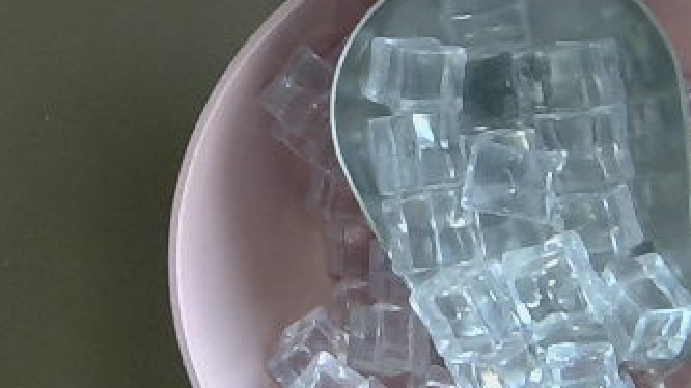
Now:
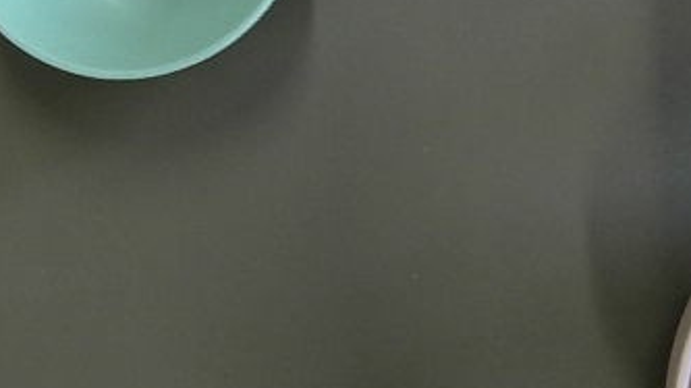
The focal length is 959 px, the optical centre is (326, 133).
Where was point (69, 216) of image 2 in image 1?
out of view
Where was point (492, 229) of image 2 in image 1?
[125, 71]
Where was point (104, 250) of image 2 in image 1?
out of view
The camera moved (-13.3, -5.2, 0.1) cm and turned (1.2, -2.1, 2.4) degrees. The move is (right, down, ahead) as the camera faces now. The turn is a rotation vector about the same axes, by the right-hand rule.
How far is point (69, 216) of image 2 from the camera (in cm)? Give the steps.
Match in image 1: out of view, so can't triangulate
Estimated depth ≈ 40.2 cm
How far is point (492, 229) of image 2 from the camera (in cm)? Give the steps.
Match in image 1: (125, 71)
Lens distortion: small
Without the rotation = (125, 71) rotated by (-1.2, 2.1, -2.4) degrees = (160, 99)
Shift in x = 160 - 492 = -332 px
Pixels from centre = 160 - 326 = -166 px
Depth = (focal length * move right - pixels from centre * move ahead) / shift = (959 * (-13.3) - (-166) * 0.1) / (-332) = (-12754.7 - (-16.6)) / (-332) = -12738.1 / (-332) = 38.4 cm
